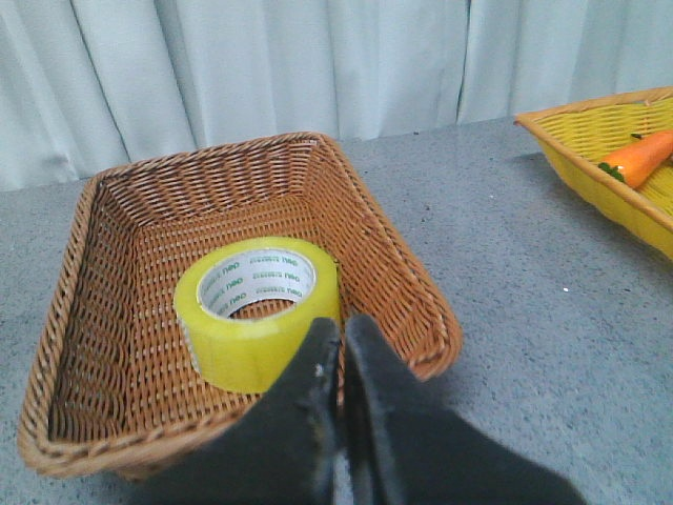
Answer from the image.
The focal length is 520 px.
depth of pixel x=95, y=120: 59.8 cm.
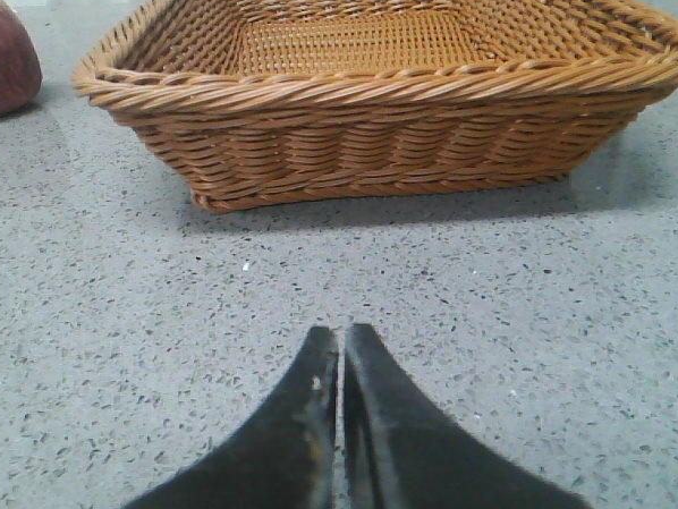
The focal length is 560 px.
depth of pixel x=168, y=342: 18.8 cm.
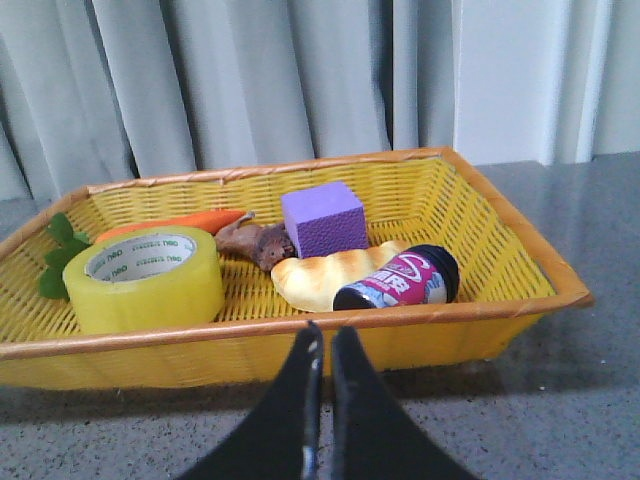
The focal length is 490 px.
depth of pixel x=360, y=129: 65.5 cm.
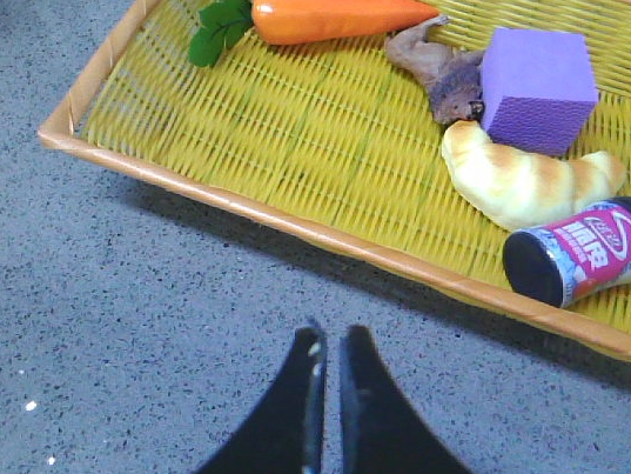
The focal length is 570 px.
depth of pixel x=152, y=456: 29.1 cm.
